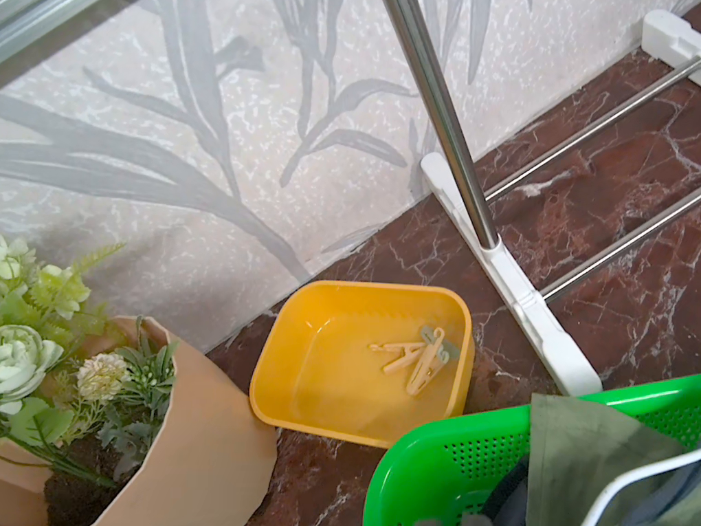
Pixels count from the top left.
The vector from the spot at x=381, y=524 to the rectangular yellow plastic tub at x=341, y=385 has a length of 8 in.
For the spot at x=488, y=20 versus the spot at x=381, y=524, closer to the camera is the spot at x=381, y=524.
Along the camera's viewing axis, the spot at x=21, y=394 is 15 in out.
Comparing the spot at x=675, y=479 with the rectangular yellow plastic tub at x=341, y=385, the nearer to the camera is the spot at x=675, y=479.
